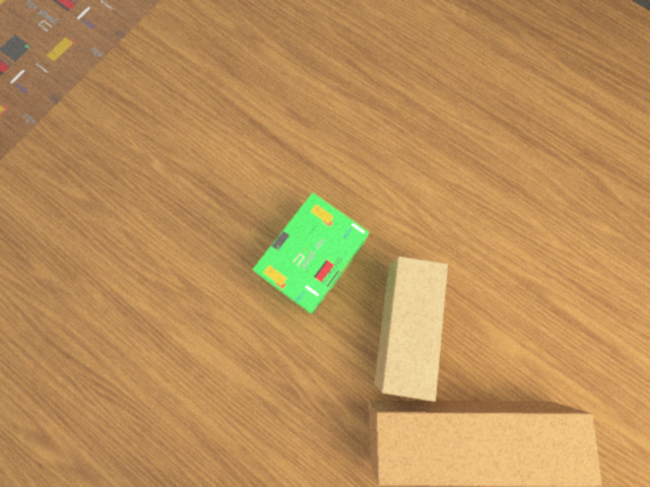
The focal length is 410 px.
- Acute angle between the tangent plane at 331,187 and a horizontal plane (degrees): 0
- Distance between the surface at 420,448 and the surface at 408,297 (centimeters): 13
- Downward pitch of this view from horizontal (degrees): 77
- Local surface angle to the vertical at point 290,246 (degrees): 90
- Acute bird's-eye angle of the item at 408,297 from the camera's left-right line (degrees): 81
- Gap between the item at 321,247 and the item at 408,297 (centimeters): 4
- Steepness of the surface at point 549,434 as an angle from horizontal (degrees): 0
